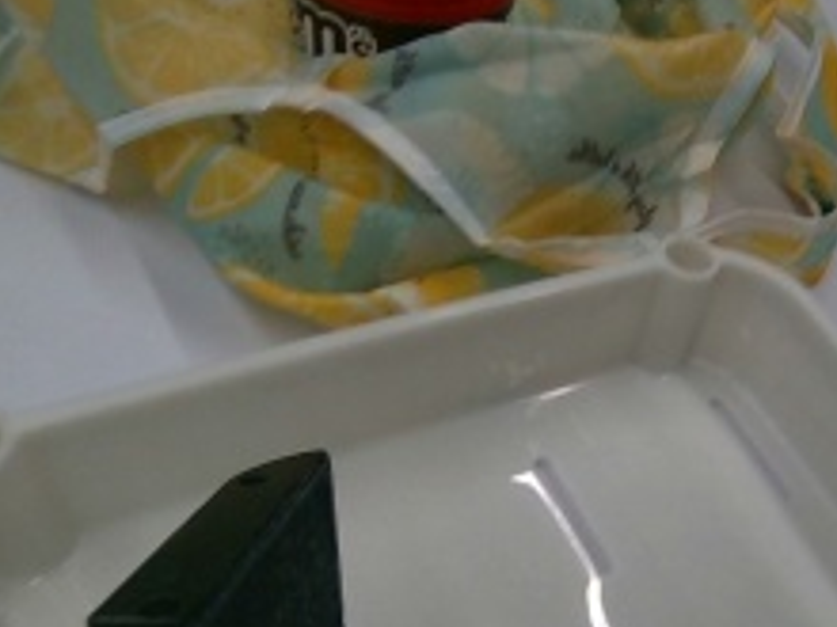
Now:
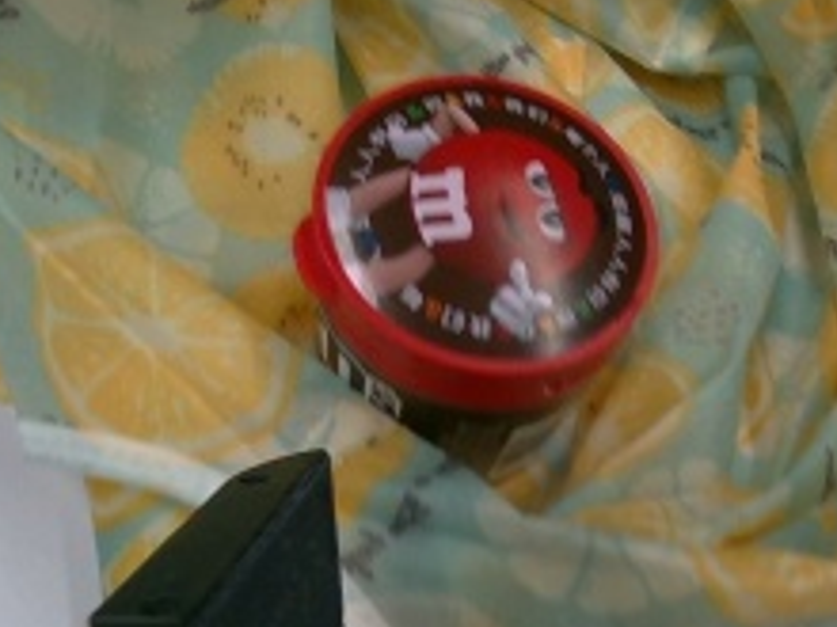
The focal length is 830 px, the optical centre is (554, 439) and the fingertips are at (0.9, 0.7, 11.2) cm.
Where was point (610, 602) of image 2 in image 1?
[557, 82]
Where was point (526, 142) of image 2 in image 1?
out of view
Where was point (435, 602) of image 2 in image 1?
[438, 116]
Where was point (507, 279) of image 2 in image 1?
out of view
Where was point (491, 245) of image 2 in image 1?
out of view
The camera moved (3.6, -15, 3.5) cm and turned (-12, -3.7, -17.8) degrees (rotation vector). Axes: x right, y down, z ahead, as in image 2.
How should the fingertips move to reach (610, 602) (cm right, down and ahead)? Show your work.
Same point in image 1: (557, 82)
Lens distortion: small
Corrected for the turn = (557, 82) rotated by (12, 3.7, 17.8) degrees = (766, -118)
Disparity in y = -118 - 602 = -720 px
Pixels from centre = -118 - 439 = -557 px
Depth = (focal length × move down - pixels from centre × move ahead) / disparity = (830 × (-15) - (-557) × 3.5) / (-720) = (-12450 - (-1949.5)) / (-720) = -10500.5 / (-720) = 14.6 cm
Right of the camera = (x - centre x) × depth / focal length = (610 - 554) × 14.6 / 830 = 1.0 cm
Down from the camera = (y - centre y) × depth / focal length = (602 - 439) × 14.6 / 830 = 2.9 cm
Offset = (right, down, depth) - fingertips = (1.0, 2.9, 14.6) - (0.9, 0.7, 11.2) = (0.1, 2.2, 3.4) cm
Is that point where the fingertips would close? no
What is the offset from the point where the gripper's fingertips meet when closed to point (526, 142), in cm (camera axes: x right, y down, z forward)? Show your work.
Same point in image 1: out of view, so can't triangulate
Estimated depth ≈ 15.6 cm
Right of the camera = (x - centre x) × depth / focal length = (526 - 554) × 15.6 / 830 = -0.5 cm
Down from the camera = (y - centre y) × depth / focal length = (142 - 439) × 15.6 / 830 = -5.6 cm
Offset = (right, down, depth) - fingertips = (-0.5, -5.6, 15.6) - (0.9, 0.7, 11.2) = (-1.4, -6.3, 4.4) cm
Is that point where the fingertips would close? no
